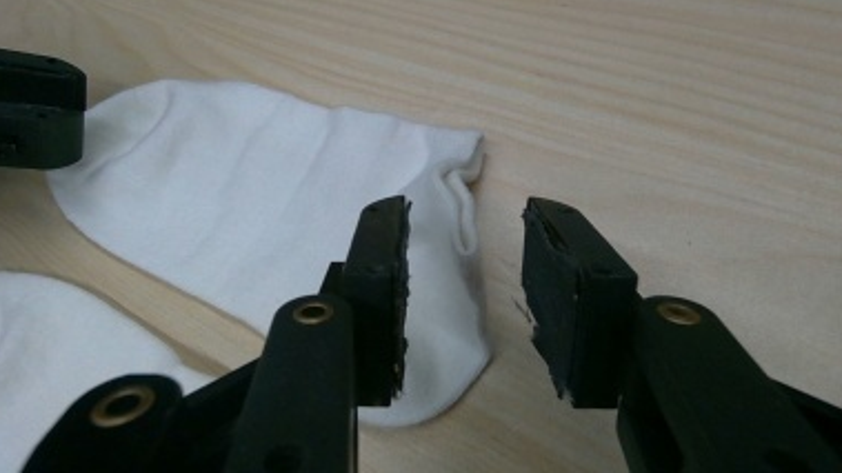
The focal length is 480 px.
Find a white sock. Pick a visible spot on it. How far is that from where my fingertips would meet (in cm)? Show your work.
Where the fingertips would meet: at (461, 234), depth ≈ 11.2 cm
White sock: at (223, 183), depth ≈ 17.7 cm
Forward = object depth - fingertip depth = 17.7 - 11.2 = 6.5 cm
Right of the fingertips ≈ -8.2 cm
Down from the fingertips ≈ -1.5 cm
Total distance = √(forward² + right² + down²) = √(6.5² + (-8.2)² + (-1.5)²) = 10.6 cm
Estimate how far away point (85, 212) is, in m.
0.184
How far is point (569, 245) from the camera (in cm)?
8.0
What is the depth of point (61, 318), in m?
0.160
